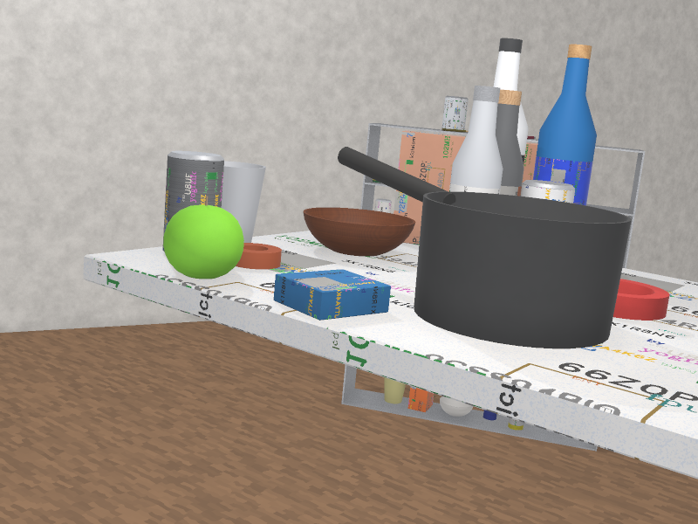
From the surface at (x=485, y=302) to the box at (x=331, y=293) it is 14.0 centimeters.
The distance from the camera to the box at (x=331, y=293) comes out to 75.6 centimeters.
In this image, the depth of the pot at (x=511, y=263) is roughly 72.0 centimeters.
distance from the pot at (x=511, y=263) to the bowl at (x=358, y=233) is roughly 35.2 centimeters
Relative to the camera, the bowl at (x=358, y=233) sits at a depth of 104.4 centimeters.
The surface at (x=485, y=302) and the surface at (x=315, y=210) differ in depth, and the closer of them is the surface at (x=485, y=302).
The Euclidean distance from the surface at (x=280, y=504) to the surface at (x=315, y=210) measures 116.1 centimeters.
